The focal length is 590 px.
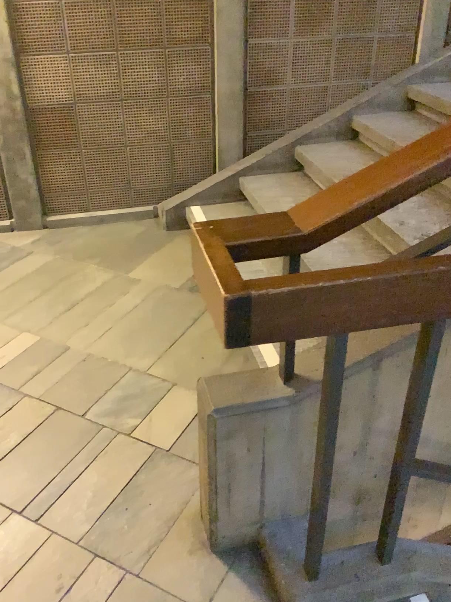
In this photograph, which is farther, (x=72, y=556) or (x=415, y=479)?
(x=415, y=479)

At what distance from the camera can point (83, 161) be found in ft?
10.8

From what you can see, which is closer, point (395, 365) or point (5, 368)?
point (395, 365)

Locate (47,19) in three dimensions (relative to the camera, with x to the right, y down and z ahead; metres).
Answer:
(-0.90, -1.42, 2.88)

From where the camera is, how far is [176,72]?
316cm

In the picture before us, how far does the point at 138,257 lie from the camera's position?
3103 millimetres

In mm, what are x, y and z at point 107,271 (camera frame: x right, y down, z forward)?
(-600, -150, 2977)

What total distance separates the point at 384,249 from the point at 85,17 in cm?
192

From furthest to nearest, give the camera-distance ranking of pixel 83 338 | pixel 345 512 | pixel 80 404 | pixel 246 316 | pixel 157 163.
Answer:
pixel 157 163 > pixel 83 338 > pixel 80 404 > pixel 345 512 > pixel 246 316

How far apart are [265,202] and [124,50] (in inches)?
43.2

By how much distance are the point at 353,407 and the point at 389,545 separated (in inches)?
15.0

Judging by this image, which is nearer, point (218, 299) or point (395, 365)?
point (218, 299)

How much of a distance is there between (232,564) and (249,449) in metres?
0.36

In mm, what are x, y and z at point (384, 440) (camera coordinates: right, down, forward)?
(410, 359, 1543)

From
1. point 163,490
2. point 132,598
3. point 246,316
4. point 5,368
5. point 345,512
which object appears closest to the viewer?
point 246,316

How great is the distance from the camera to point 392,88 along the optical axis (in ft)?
11.2

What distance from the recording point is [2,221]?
11.0 feet

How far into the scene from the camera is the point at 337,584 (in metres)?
1.48

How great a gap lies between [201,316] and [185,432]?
2.22ft

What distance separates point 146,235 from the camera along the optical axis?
3.34m

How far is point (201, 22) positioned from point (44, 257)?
151cm

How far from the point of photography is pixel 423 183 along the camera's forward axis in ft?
3.92

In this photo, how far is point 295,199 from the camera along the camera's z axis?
9.92 ft
